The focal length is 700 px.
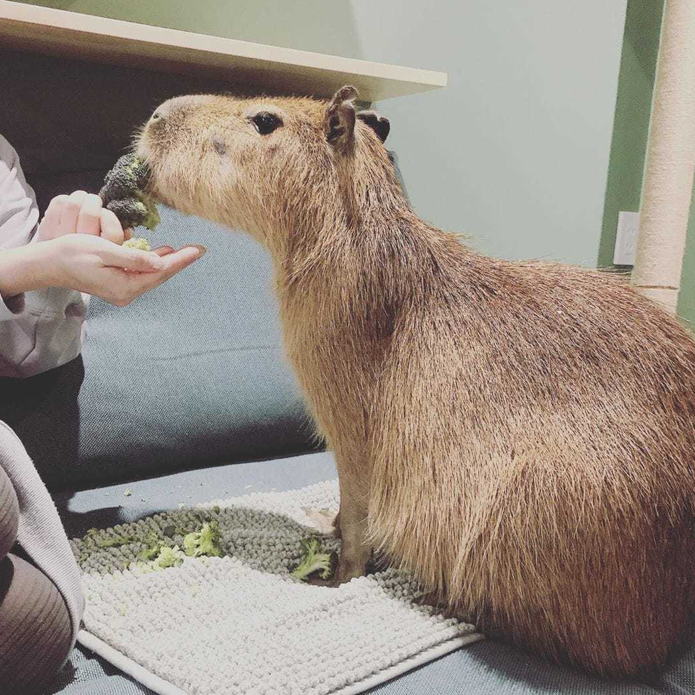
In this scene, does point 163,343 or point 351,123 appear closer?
point 351,123

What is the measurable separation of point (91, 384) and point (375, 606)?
2.55 ft

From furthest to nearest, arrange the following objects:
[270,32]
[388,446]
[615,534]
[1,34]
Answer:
[270,32] → [1,34] → [388,446] → [615,534]

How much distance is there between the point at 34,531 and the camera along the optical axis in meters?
0.84

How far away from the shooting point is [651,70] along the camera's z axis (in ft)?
7.22

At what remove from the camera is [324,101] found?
1.18 metres

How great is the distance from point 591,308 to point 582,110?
4.62 ft

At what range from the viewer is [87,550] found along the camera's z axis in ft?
3.78

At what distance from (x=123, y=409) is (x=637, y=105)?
180 cm

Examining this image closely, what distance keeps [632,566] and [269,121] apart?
82cm

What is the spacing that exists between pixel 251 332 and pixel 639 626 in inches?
44.1

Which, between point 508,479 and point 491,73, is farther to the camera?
point 491,73

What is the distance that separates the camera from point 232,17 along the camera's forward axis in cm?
195

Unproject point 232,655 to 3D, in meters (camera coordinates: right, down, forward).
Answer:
(-0.14, 0.38, 0.86)

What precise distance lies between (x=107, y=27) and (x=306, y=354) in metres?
0.85

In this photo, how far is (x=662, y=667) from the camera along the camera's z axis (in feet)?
3.12

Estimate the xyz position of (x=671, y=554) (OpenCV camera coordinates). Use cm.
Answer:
(42, 27, 90)

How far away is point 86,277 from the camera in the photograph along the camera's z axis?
41.2 inches

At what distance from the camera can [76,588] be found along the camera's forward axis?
87 cm

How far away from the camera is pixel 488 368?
0.98m

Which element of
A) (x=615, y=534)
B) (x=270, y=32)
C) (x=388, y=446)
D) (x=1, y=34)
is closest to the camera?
(x=615, y=534)

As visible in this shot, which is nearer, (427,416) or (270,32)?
(427,416)

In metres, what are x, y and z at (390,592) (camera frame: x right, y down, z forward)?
(0.07, 0.38, 1.07)
